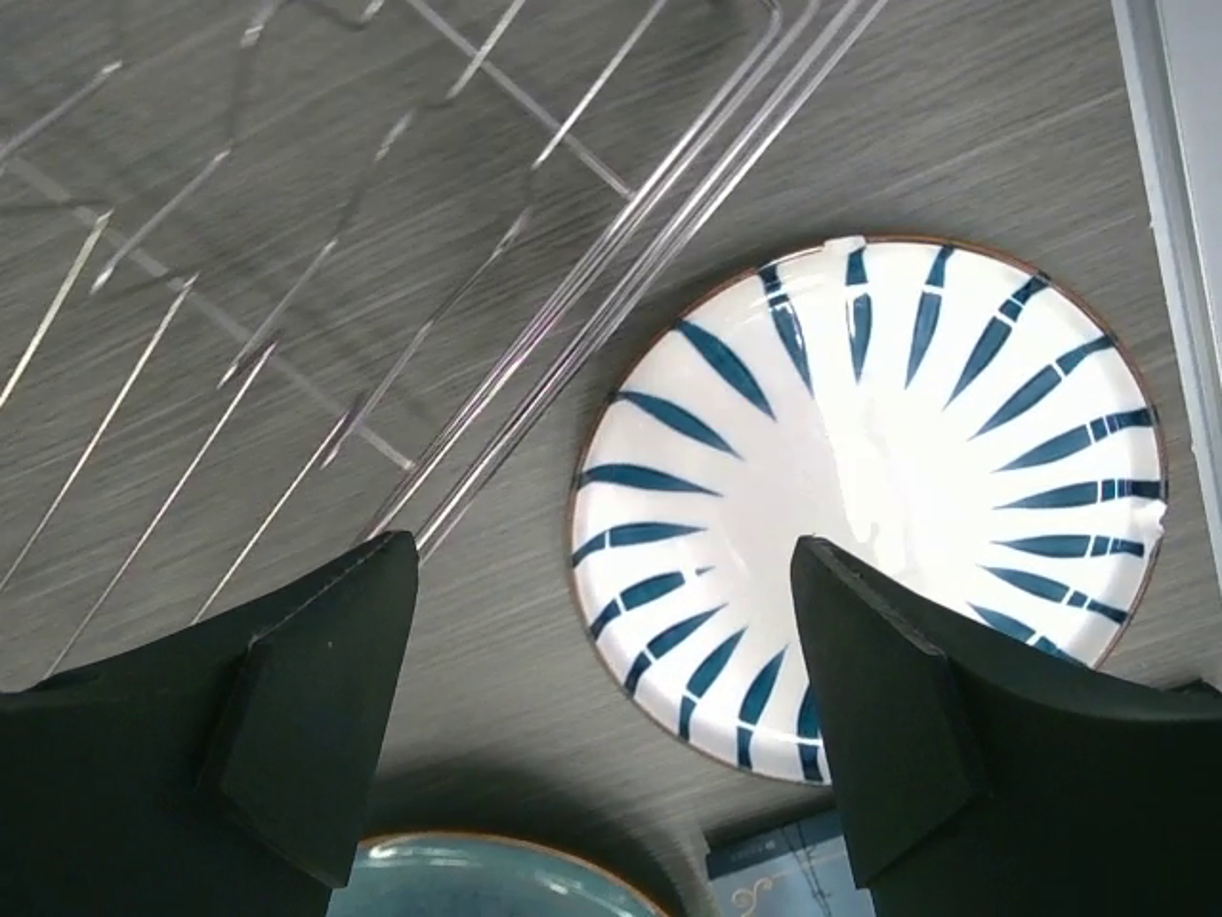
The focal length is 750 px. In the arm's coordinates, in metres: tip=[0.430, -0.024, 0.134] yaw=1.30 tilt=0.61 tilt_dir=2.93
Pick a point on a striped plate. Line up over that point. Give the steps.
Striped plate: pixel (909, 402)
Going straight down, the gripper lands at: (617, 429)
Gap right in the picture: about 0.098 m
Gap up in the picture: about 0.011 m
Picture right, in the arm's axes = (cos(yaw), sin(yaw)) = (cos(1.30), sin(1.30)) = (0.267, 0.964)
Picture up, in the arm's axes = (-sin(yaw), cos(yaw)) = (-0.964, 0.267)
Move = gap right * picture right + gap up * picture up = 0.098 * (0.267, 0.964) + 0.011 * (-0.964, 0.267) = (0.016, 0.097) m
Goal = tip + move = (0.430, -0.024) + (0.016, 0.097) = (0.446, 0.073) m
Distance to move = sqrt(0.016^2 + 0.097^2) = 0.098 m
Lined up already (within 0.02 m)? 0.098 >= 0.02, so no
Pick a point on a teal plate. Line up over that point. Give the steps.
Teal plate: pixel (430, 874)
Going straight down, the gripper lands at: (617, 429)
Gap right in the picture: about -0.074 m
Gap up in the picture: about -0.189 m
Picture right, in the arm's axes = (cos(yaw), sin(yaw)) = (cos(1.30), sin(1.30)) = (0.267, 0.964)
Picture up, in the arm's axes = (-sin(yaw), cos(yaw)) = (-0.964, 0.267)
Move = gap right * picture right + gap up * picture up = -0.074 * (0.267, 0.964) + (-0.189) * (-0.964, 0.267) = (0.162, -0.122) m
Goal = tip + move = (0.430, -0.024) + (0.162, -0.122) = (0.592, -0.146) m
Distance to move = sqrt(0.162^2 + (-0.122)^2) = 0.203 m
Lined up already (within 0.02 m)? 0.203 >= 0.02, so no
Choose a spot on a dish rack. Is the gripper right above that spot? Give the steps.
Dish rack: pixel (791, 46)
Going straight down, the gripper lands at: (617, 429)
Gap right in the picture: about 0.051 m
Gap up in the picture: about 0.119 m
Picture right, in the arm's axes = (cos(yaw), sin(yaw)) = (cos(1.30), sin(1.30)) = (0.267, 0.964)
Picture up, in the arm's axes = (-sin(yaw), cos(yaw)) = (-0.964, 0.267)
Move = gap right * picture right + gap up * picture up = 0.051 * (0.267, 0.964) + 0.119 * (-0.964, 0.267) = (-0.101, 0.081) m
Goal = tip + move = (0.430, -0.024) + (-0.101, 0.081) = (0.329, 0.057) m
Distance to move = sqrt((-0.101)^2 + 0.081^2) = 0.129 m
Lined up (within 0.02 m)? 0.129 >= 0.02, so no
